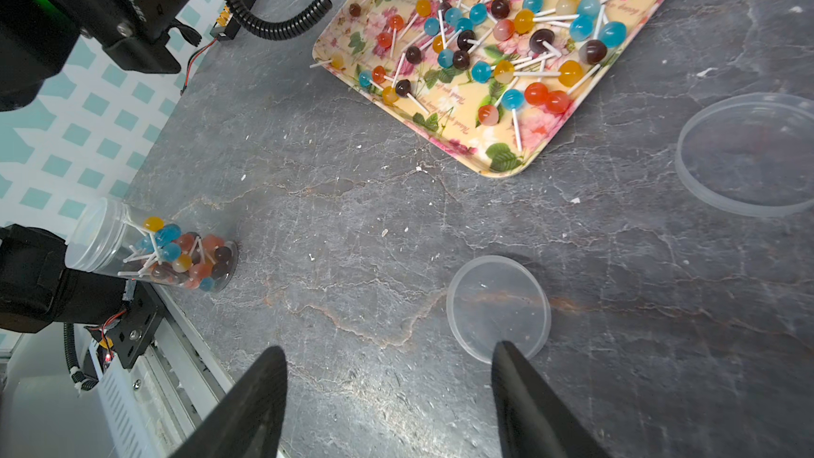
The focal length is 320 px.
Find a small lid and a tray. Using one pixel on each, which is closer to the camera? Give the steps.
Small lid: pixel (498, 309), depth ≈ 18.7 cm
Tray: pixel (493, 168), depth ≈ 21.9 cm
Depths: 18.7 < 21.9
Closer: small lid
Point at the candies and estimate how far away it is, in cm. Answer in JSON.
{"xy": [504, 13], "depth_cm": 25.4}
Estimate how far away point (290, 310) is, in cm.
27.2
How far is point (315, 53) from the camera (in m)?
0.38
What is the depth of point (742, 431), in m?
0.13
